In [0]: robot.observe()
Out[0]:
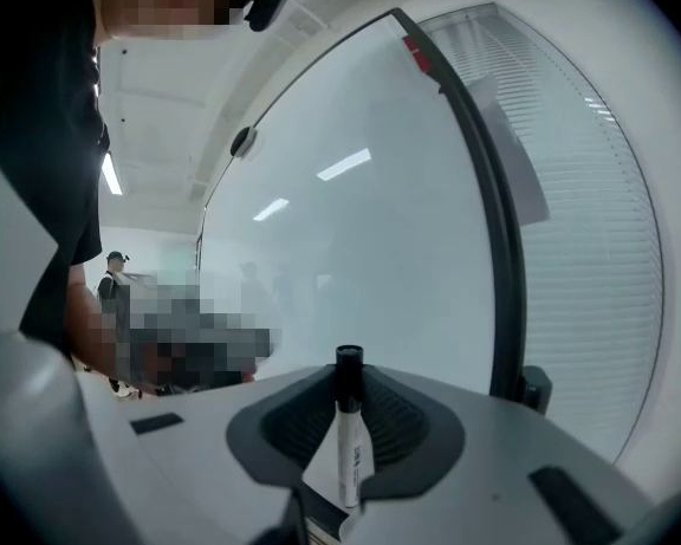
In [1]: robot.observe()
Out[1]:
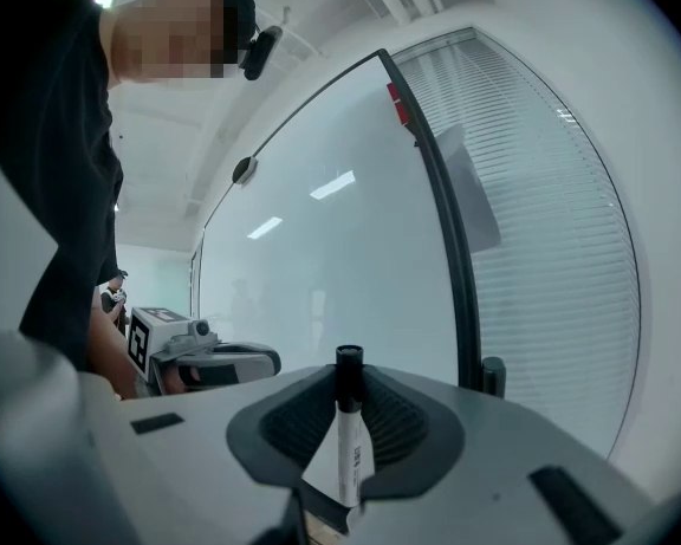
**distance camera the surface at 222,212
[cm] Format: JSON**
{"answer_cm": 69}

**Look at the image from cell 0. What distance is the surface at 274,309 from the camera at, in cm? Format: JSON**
{"answer_cm": 29}

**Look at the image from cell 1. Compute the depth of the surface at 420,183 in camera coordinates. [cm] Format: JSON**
{"answer_cm": 18}

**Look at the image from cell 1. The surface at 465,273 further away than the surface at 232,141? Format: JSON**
{"answer": false}

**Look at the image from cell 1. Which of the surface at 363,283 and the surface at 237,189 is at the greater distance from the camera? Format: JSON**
{"answer": "surface at 237,189"}

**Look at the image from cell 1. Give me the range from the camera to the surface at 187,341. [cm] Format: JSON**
{"answer_cm": 16}

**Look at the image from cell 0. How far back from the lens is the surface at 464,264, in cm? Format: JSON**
{"answer_cm": 11}

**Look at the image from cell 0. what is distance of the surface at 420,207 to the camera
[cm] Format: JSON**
{"answer_cm": 14}

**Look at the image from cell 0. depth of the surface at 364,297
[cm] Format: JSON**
{"answer_cm": 17}

